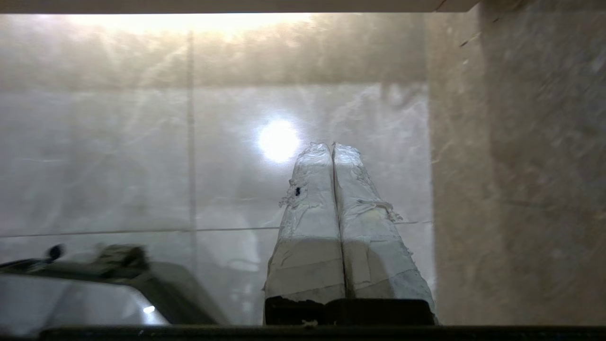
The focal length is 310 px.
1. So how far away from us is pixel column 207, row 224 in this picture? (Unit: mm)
The depth is 694mm.
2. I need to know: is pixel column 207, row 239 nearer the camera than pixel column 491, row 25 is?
no
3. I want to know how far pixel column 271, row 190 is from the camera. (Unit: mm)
About 701mm from the camera.
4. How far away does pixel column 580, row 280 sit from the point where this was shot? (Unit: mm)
About 344mm from the camera.
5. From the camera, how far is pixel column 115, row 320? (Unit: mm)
About 452mm.
